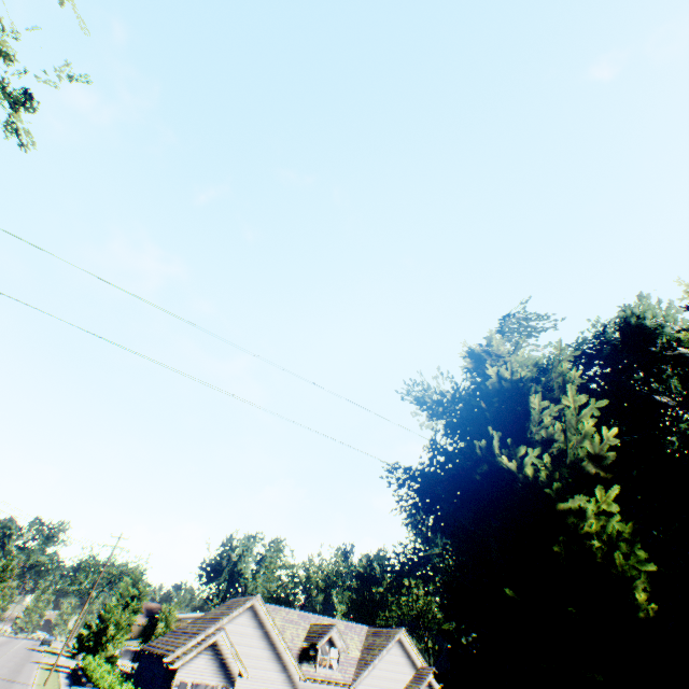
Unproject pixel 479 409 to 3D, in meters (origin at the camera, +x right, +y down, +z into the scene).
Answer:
(2.79, 1.35, 7.12)

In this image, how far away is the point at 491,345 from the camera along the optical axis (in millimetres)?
8727

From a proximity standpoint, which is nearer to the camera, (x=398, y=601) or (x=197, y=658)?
(x=197, y=658)

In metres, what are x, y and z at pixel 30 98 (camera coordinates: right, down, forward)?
(-13.60, -10.66, 14.93)

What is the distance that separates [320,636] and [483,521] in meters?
31.5

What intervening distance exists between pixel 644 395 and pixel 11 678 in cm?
5220

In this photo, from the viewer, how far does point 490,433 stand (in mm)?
6020

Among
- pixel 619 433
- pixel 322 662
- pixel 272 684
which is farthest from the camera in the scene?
pixel 322 662

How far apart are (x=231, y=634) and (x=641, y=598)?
30932 millimetres

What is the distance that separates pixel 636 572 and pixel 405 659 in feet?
124

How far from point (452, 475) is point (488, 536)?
112 cm

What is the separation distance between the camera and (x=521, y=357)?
24.7ft

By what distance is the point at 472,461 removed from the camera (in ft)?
19.3

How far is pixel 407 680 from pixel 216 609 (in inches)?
716

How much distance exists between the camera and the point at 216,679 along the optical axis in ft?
76.0

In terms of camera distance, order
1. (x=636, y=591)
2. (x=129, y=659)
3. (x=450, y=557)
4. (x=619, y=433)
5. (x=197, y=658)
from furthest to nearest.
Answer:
(x=129, y=659) > (x=197, y=658) > (x=450, y=557) > (x=619, y=433) > (x=636, y=591)

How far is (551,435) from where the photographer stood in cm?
630

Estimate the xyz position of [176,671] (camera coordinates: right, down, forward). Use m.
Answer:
(-11.05, 21.43, 22.59)

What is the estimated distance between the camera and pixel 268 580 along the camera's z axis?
3056 inches

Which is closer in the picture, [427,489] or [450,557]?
[427,489]

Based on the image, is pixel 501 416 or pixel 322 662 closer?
pixel 501 416

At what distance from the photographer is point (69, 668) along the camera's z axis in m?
43.7

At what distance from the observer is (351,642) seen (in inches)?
1292
